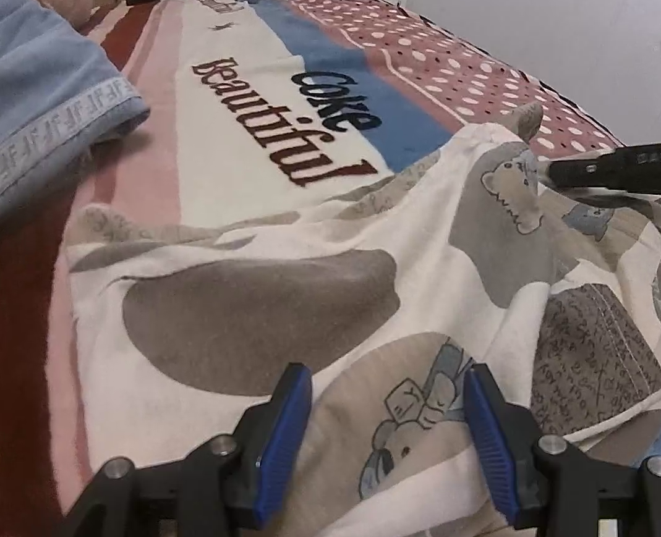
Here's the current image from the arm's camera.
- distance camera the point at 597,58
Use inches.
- 48.7 inches.
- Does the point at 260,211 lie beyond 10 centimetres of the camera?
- Yes.
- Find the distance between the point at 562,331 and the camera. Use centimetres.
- 14.3 centimetres.
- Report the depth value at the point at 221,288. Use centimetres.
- 13.2 centimetres.
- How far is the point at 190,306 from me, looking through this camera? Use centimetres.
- 12.8 centimetres.
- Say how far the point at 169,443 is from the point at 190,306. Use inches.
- 1.9 inches.
